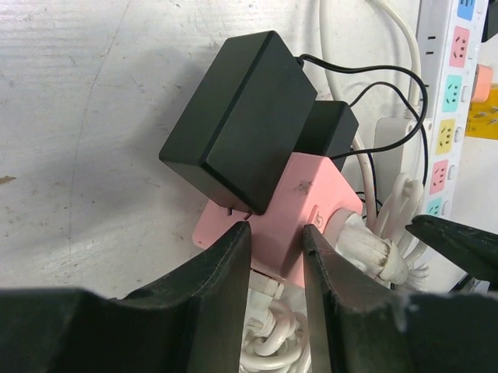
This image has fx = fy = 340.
Looking at the front of a transparency of this image, is the black adapter at <228, 147> on the right or left of the pink plug at <313, 192>?
Left.
In the horizontal range covered by the pink plug at <313, 192> and the black adapter at <228, 147>, is the pink plug at <313, 192> at the left or right end?
Right.
